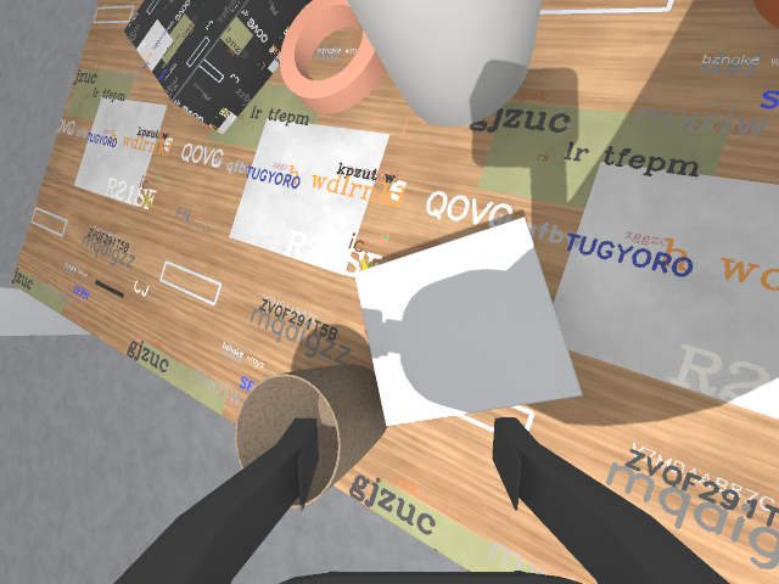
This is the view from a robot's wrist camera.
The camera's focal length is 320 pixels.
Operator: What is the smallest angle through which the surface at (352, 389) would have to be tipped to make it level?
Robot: 89 deg
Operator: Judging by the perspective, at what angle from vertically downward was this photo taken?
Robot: 22 deg
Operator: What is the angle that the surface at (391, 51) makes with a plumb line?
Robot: 3 deg
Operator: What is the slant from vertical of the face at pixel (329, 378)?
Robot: 1 deg
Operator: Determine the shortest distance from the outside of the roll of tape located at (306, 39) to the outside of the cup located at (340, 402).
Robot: 0.25 m
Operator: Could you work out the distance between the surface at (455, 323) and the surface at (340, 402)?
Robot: 0.09 m
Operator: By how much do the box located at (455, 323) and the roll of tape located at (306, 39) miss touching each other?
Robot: 0.18 m
